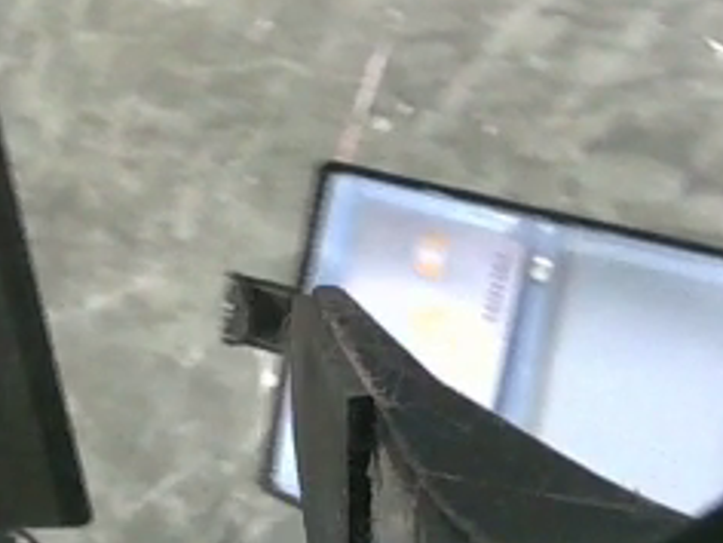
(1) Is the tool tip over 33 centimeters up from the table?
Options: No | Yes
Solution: No
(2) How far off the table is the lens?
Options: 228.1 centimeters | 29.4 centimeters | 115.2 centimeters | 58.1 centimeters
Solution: 29.4 centimeters
